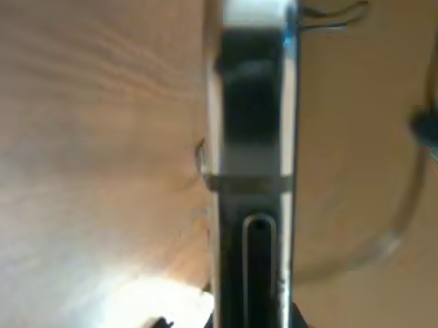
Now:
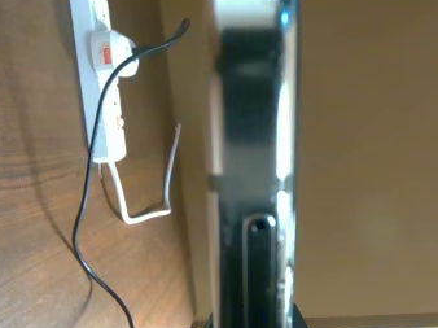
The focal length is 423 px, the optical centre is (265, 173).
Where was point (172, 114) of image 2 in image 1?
hidden
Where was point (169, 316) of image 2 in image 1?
[198, 269]
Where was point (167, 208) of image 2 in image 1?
hidden
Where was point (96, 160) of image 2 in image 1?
hidden
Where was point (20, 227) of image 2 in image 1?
[145, 132]
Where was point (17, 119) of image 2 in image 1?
[183, 29]
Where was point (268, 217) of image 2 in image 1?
moved
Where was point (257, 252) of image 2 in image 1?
on the gripper
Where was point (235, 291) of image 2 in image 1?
on the gripper
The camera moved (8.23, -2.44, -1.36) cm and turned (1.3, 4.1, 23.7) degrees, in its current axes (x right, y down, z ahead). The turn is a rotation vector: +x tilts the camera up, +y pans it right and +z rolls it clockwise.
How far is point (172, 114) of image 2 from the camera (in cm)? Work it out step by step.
In image 1: hidden, so can't triangulate
Depth ≈ 89.1 cm
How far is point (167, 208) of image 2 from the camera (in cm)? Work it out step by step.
In image 1: hidden, so can't triangulate
Depth ≈ 78.1 cm
